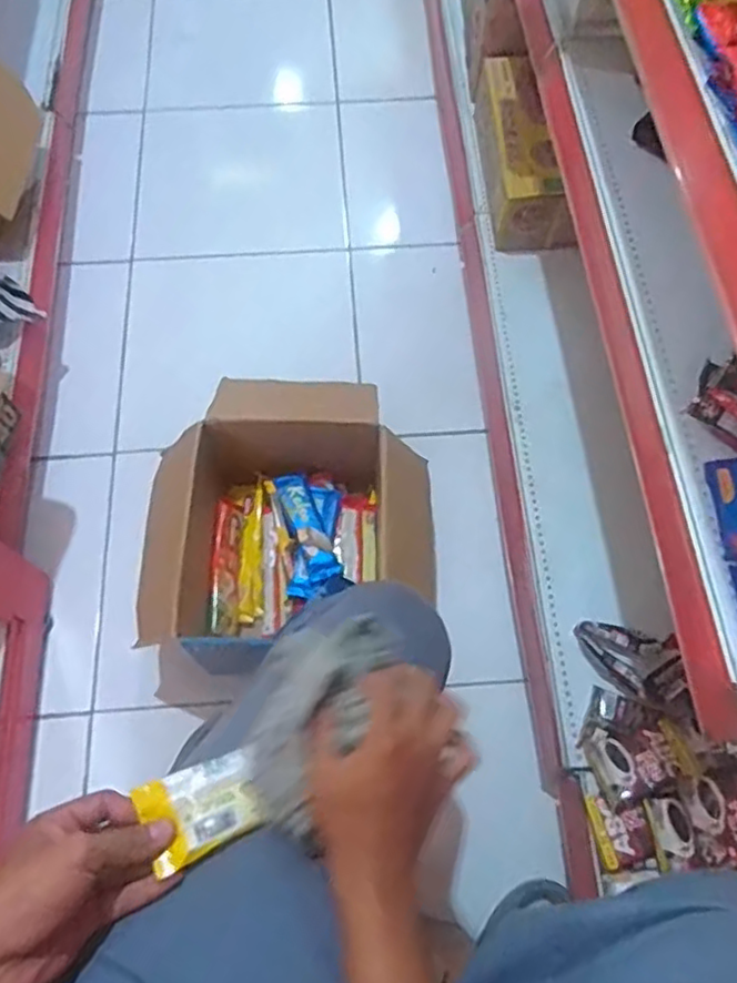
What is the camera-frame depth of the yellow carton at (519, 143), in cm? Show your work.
Edge pixels: (504, 56), (536, 251)
Physical size across the view: about 32.7 cm
Size in pixels = sqrt((536 - 504)^2 + (251 - 56)^2) = 198 px
Focal length: about 700 px
Distance = focal length * physical size / size in pixels = 700 * 32.7 / 198 = 115.6 cm
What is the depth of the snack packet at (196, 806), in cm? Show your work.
Edge pixels: (133, 808), (250, 764)
Physical size across the view: about 7.9 cm
Size in pixels = sqrt((250 - 133)^2 + (808 - 764)^2) = 125 px
Distance = focal length * physical size / size in pixels = 700 * 7.9 / 125 = 44.2 cm
